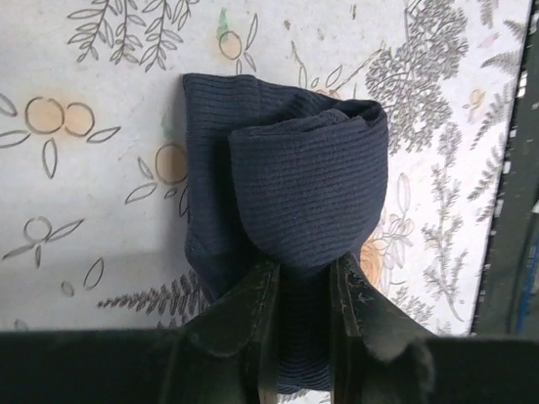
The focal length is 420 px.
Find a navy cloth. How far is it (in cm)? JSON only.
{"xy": [288, 145], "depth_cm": 11.6}
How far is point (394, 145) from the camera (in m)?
0.193
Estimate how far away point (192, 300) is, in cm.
15.0
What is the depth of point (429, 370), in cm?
3.1
